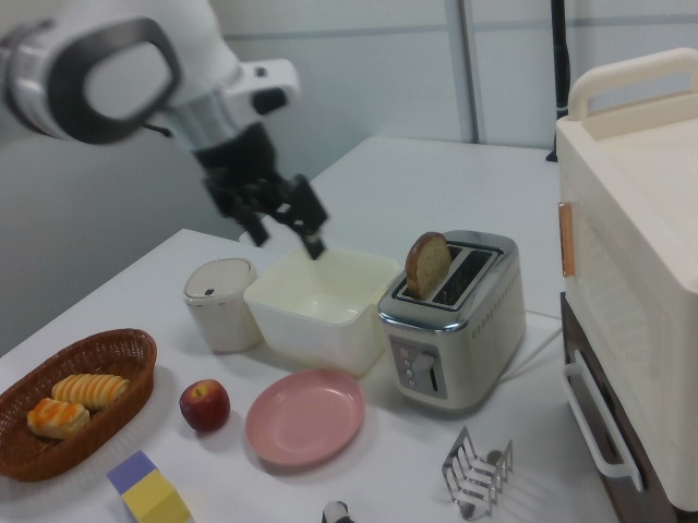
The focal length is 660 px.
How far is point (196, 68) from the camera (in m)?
0.575
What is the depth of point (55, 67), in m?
0.496
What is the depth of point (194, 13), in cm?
55.7
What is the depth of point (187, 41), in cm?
55.8
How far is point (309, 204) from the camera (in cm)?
66.2
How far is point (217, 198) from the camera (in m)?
0.741
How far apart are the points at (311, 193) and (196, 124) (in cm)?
13.1
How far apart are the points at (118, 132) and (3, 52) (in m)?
0.130
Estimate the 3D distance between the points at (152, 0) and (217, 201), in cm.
25.6
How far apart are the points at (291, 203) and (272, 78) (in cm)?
12.1
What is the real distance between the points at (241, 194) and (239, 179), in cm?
5.0
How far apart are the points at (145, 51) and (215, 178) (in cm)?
15.8
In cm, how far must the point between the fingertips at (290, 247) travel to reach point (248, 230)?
5.3
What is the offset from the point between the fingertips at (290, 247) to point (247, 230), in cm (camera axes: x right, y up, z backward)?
-5.1, 2.0, -0.6
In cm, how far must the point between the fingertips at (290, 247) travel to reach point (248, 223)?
5.6
